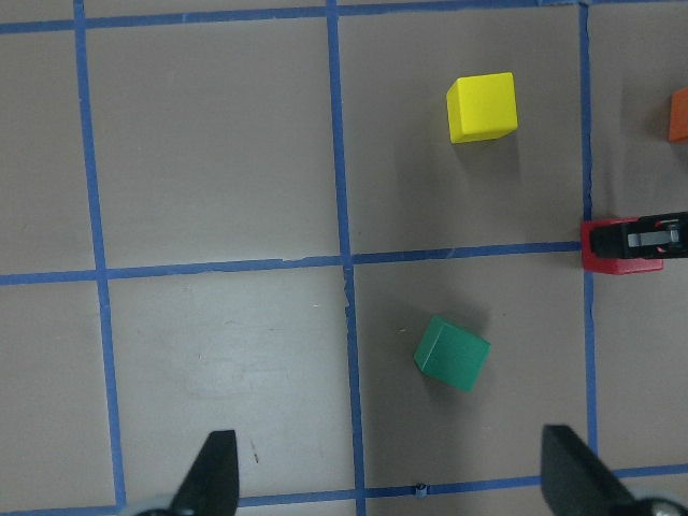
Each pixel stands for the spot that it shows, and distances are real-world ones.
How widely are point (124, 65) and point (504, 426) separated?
1.678 feet

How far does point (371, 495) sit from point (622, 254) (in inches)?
12.96

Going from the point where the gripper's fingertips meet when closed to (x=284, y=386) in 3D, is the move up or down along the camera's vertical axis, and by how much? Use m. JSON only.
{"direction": "down", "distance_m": 0.068}

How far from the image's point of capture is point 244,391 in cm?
49.4

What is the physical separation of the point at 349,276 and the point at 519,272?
16.8cm

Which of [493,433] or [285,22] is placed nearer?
[285,22]

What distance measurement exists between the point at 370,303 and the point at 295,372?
10.1 centimetres

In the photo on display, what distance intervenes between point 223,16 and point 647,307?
1.651ft

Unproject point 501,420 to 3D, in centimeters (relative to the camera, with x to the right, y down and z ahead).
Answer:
(15.6, 16.2, 50.2)

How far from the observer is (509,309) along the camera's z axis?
49.5cm

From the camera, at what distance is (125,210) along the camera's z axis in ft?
1.57

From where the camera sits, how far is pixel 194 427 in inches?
19.47

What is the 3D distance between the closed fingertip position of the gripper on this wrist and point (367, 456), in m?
0.37

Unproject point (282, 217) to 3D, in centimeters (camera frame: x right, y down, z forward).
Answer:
(-6.3, -4.1, 48.4)

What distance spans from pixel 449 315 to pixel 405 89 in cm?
22.4

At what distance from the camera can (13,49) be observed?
467 mm

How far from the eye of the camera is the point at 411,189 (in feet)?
1.59

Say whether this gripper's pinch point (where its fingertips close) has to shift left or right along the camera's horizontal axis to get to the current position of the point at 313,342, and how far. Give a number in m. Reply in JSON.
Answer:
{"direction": "left", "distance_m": 0.046}

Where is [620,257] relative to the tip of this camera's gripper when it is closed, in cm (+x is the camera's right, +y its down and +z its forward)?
(19.9, -5.9, 22.4)

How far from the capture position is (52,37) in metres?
0.47

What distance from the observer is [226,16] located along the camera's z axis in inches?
18.51

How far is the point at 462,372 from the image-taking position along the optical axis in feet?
1.47

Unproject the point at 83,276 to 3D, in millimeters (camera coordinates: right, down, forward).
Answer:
(-255, 16, 482)
